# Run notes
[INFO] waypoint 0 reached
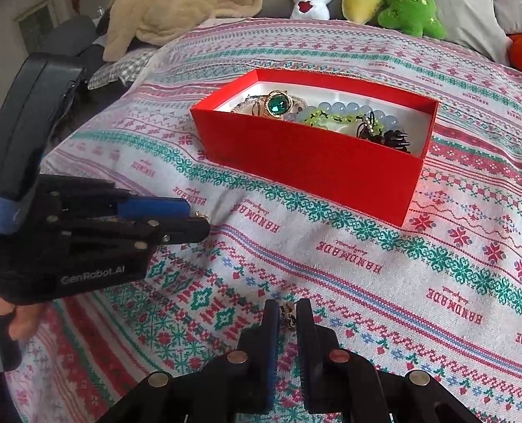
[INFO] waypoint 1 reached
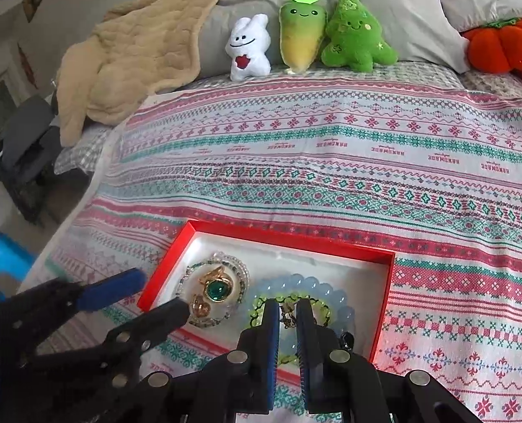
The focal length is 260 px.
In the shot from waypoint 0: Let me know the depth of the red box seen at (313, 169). Its depth is about 16.4 centimetres.
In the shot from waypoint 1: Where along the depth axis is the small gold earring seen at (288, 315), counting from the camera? About 15.4 centimetres.
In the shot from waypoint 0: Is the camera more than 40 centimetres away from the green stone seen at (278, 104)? No
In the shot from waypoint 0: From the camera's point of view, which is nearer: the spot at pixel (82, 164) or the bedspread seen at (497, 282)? The bedspread seen at (497, 282) sits closer.
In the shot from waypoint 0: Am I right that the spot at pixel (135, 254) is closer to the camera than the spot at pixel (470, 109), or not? Yes
